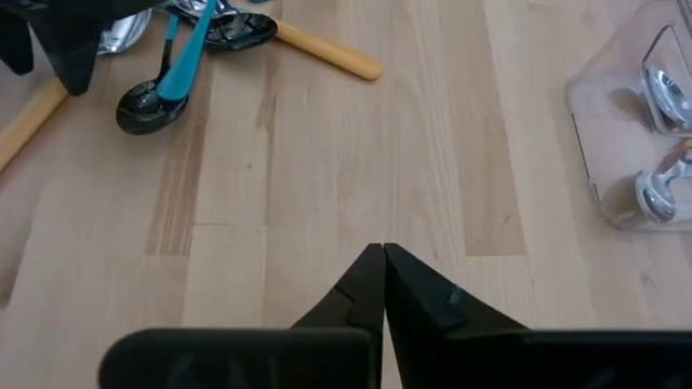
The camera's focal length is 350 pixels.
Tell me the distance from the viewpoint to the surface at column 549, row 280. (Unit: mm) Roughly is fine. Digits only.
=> 252
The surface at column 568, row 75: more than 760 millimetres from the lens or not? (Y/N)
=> N
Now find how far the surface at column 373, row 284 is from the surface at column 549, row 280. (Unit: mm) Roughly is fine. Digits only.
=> 229
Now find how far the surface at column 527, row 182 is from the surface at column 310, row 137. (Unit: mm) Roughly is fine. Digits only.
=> 172
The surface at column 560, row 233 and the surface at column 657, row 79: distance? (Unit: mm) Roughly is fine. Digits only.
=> 189
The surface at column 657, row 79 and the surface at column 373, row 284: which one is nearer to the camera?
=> surface at column 373, row 284
